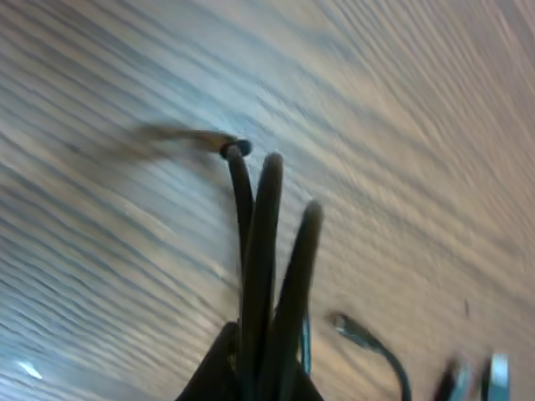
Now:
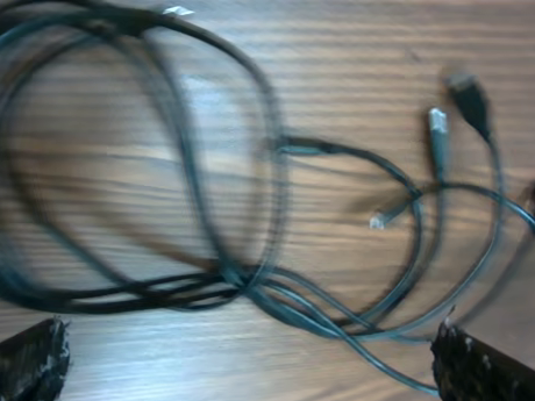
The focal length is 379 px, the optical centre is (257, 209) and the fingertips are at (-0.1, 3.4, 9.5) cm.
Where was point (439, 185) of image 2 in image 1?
out of view
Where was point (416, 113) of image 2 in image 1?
[445, 358]
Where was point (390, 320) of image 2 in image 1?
out of view
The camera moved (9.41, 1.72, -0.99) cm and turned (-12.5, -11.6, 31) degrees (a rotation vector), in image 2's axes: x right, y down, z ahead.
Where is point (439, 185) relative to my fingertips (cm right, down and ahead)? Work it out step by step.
Match in image 1: out of view, so can't triangulate
Depth ~ 25.7 cm
Right of the camera = (x - centre x) * depth / focal length = (439 - 257) * 25.7 / 379 = 12.3 cm
Down from the camera = (y - centre y) * depth / focal length = (185 - 209) * 25.7 / 379 = -1.6 cm
From the fingertips = (right, down, depth) - fingertips = (12.3, -1.6, 25.7) - (-0.1, 3.4, 9.5) = (12.4, -5.0, 16.2) cm
Between the fingers? no
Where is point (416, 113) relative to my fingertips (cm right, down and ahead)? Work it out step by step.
Match in image 1: (445, 358)
Lens distortion: small
Corrected for the turn = (445, 358) rotated by (12.5, 11.6, -31) degrees = (578, 137)
Disparity in x = 578 - 416 = 162 px
Pixels from centre = 578 - 257 = 321 px
Depth = (focal length * move right - pixels from centre * move ahead) / disparity = (379 * 9.41 - 321 * (-0.99)) / 162 = (3566.39 - (-317.79)) / 162 = 3884.18 / 162 = 24.0 cm
Right of the camera ~ 10.2 cm
Down from the camera ~ -6.2 cm
From the fingertips = (right, down, depth) - fingertips = (10.2, -6.2, 24.0) - (-0.1, 3.4, 9.5) = (10.3, -9.6, 14.5) cm
Between the fingers? no
